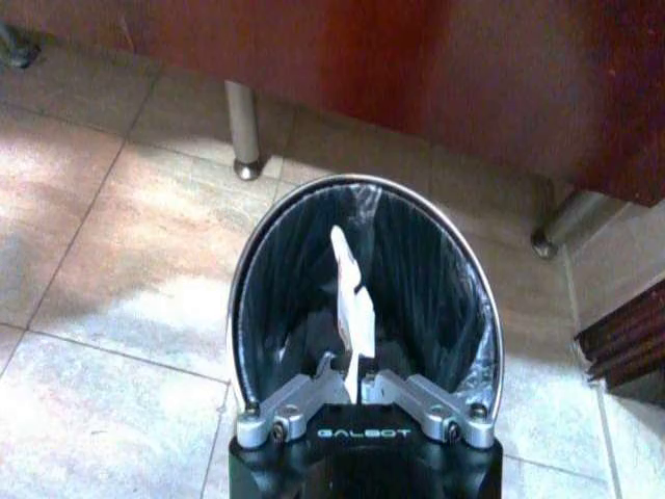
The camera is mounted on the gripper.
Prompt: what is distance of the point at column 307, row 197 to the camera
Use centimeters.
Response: 32.7

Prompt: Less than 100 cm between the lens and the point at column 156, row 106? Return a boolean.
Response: True

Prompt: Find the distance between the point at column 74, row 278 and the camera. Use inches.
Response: 20.9

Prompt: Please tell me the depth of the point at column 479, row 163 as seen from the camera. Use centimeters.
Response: 75.0

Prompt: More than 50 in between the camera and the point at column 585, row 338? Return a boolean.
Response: False

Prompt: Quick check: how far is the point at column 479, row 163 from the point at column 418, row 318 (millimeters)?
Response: 472

